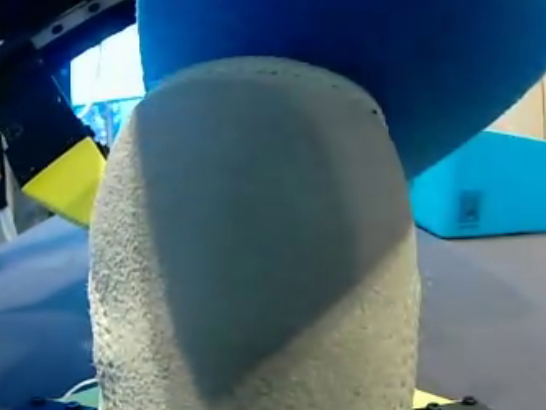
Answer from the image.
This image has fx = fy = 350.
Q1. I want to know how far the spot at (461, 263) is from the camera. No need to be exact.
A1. 31 cm.

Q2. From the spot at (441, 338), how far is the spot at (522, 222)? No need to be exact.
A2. 35 cm.

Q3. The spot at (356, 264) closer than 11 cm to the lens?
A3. Yes.

